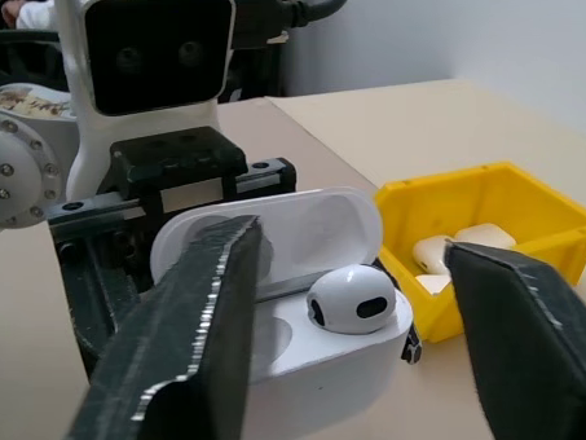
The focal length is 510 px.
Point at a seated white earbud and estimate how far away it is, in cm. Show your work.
Location: (351, 300)
Edge pixels: (307, 298), (395, 298)
Size in the image = 395 - 307 = 88 px
Real size ≈ 1.9 cm
Depth = focal length · real size / size in the image = 510 · 1.9 / 88 = 11.0 cm
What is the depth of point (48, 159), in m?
0.21
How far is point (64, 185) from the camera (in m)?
0.22
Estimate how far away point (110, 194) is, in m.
0.15
